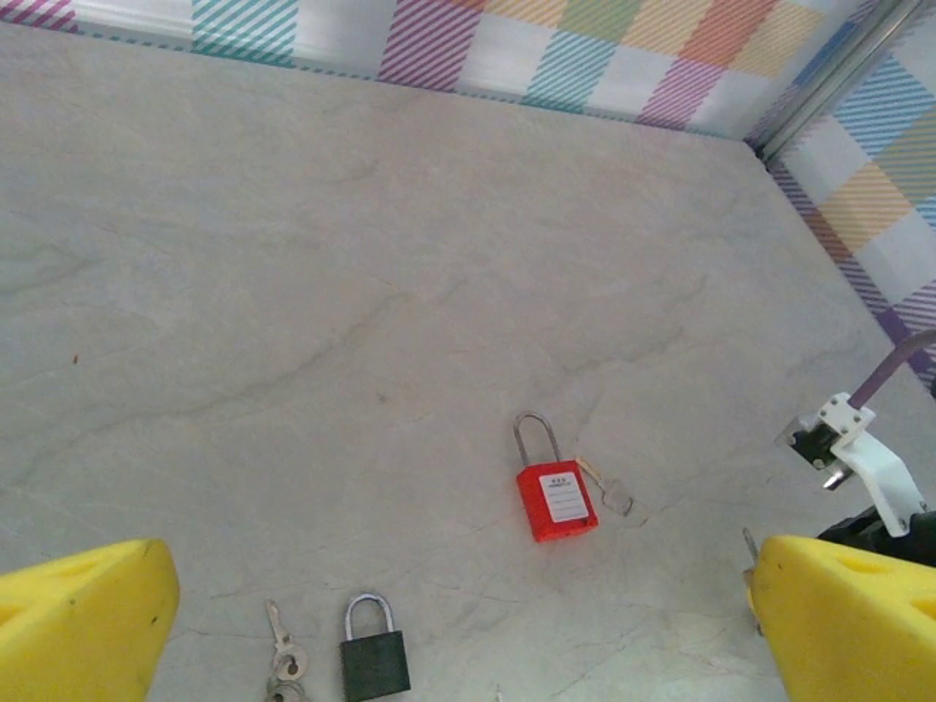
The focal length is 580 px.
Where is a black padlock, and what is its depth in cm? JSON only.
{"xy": [375, 669], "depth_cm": 28.4}
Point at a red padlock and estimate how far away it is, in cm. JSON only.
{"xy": [553, 493], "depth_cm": 36.4}
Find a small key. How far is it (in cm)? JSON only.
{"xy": [290, 658], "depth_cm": 28.1}
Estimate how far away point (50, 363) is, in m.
0.32
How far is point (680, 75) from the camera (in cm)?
70.7
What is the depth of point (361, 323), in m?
0.41
